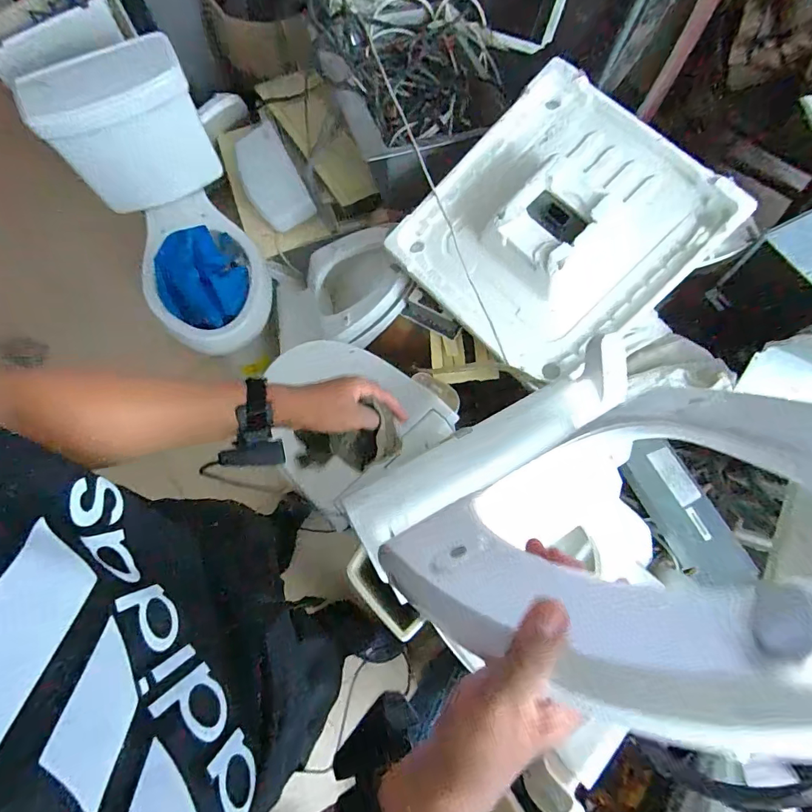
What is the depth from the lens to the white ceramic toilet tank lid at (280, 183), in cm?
154.5
